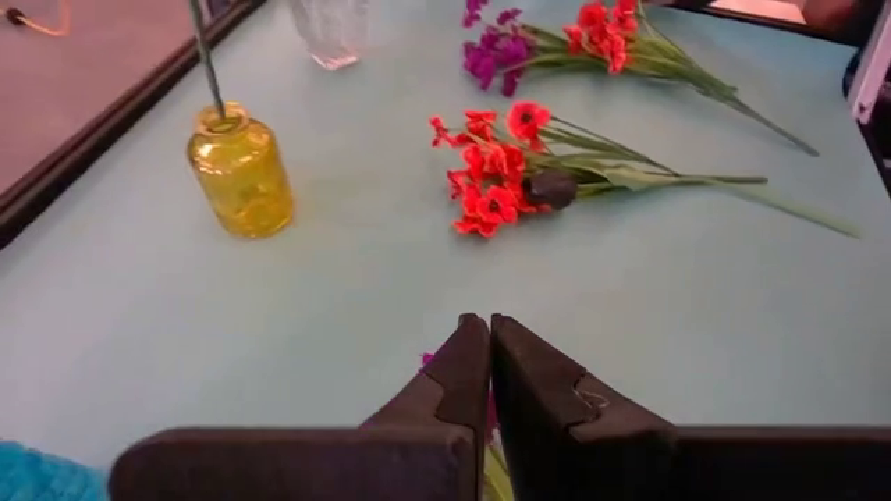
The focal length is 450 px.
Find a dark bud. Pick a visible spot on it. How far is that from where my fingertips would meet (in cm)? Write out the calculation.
Where the fingertips would meet: pixel (491, 333), depth ≈ 11.0 cm
Dark bud: pixel (552, 187), depth ≈ 37.3 cm
Ahead = object depth - fingertip depth = 37.3 - 11.0 = 26.3 cm
Right of the fingertips ≈ 7.4 cm
Down from the fingertips ≈ -7.5 cm
Distance = √(ahead² + right² + down²) = √(26.3² + 7.4² + (-7.5)²) = 28.3 cm
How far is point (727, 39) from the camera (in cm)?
60.6
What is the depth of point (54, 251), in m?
0.343
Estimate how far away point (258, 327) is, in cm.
32.1
